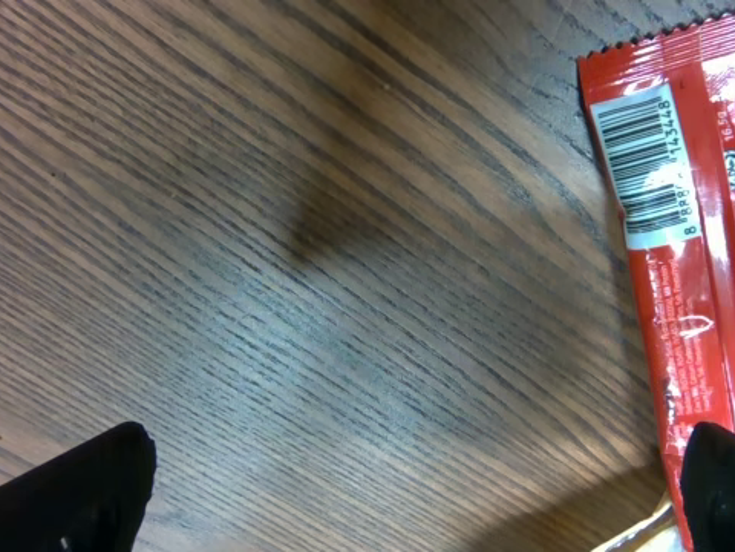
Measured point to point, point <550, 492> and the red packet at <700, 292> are 7.5cm apart.
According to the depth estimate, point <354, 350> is 13.7cm from the camera.
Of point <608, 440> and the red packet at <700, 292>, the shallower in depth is the red packet at <700, 292>.
